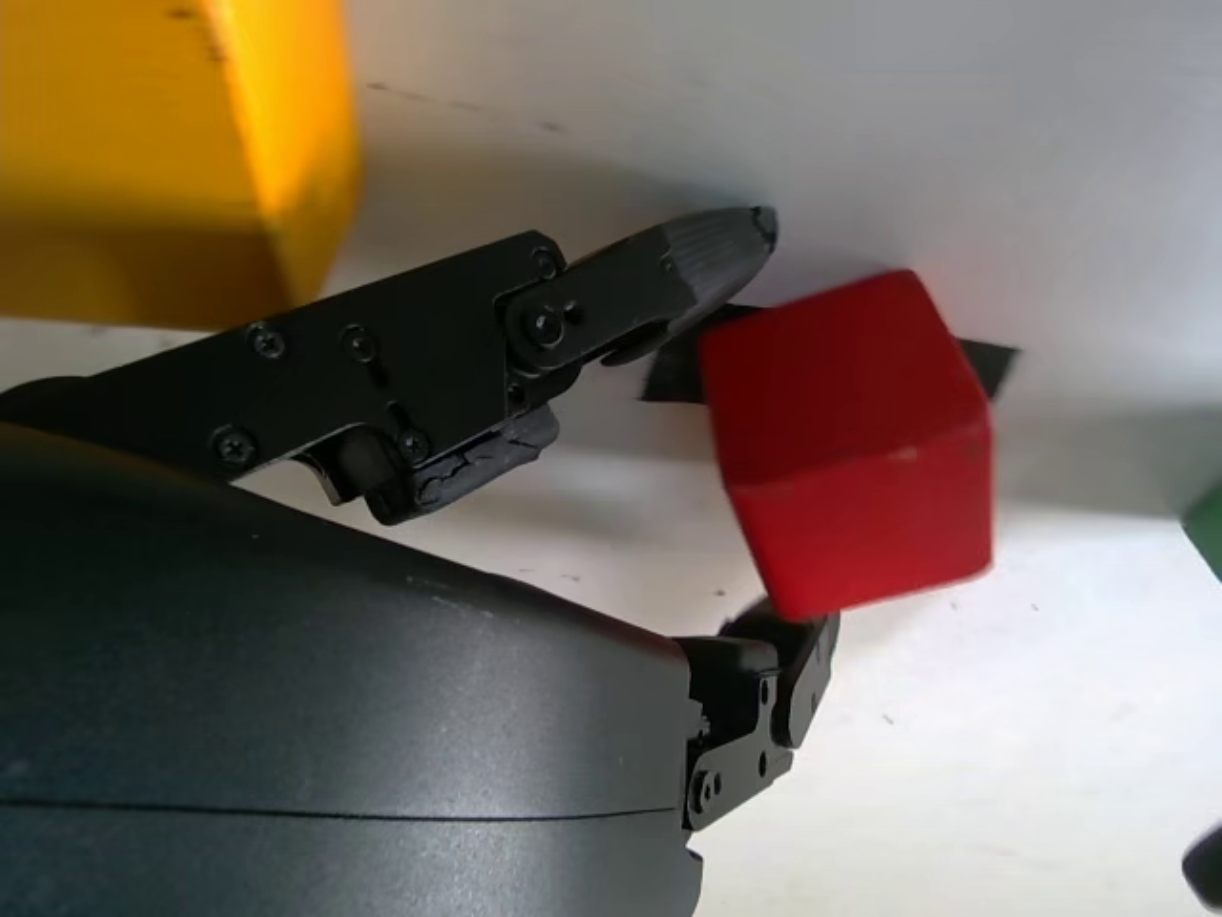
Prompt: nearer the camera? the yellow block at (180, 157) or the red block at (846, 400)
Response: yellow block

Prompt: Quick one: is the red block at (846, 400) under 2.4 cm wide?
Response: no

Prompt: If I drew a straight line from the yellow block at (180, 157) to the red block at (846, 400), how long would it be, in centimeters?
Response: 10.7

